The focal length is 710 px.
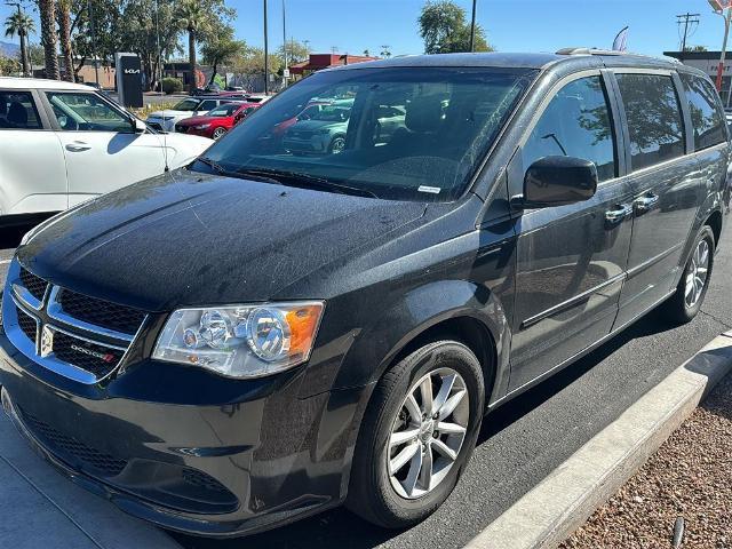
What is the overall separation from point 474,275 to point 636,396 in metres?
1.86

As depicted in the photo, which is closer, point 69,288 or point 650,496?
point 69,288

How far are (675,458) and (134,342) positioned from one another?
261 centimetres

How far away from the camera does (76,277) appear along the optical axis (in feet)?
8.24

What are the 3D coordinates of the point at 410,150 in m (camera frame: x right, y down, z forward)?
(0.20, -0.57, 3.29)

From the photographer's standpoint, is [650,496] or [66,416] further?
[650,496]

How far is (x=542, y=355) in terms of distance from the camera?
3.37 metres

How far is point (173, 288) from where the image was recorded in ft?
7.66

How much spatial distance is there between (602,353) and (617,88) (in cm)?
178

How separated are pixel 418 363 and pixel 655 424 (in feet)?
5.20

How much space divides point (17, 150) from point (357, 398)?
6.09 metres

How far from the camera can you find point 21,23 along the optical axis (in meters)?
72.8

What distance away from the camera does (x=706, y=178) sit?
16.3 ft

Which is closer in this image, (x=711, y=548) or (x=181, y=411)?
(x=181, y=411)

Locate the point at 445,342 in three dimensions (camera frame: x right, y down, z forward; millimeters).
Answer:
(302, 259, 2705)

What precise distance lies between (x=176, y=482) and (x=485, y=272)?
4.60ft

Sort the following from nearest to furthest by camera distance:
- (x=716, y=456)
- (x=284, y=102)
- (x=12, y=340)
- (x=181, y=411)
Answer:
(x=181, y=411), (x=12, y=340), (x=716, y=456), (x=284, y=102)

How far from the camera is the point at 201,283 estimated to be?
7.68 feet

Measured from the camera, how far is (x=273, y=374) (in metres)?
2.22

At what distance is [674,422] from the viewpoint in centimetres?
368

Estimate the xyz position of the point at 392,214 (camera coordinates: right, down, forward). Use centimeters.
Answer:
(10, -23, 277)

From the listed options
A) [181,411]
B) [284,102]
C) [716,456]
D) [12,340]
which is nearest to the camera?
[181,411]

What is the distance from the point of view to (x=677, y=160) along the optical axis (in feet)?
14.8
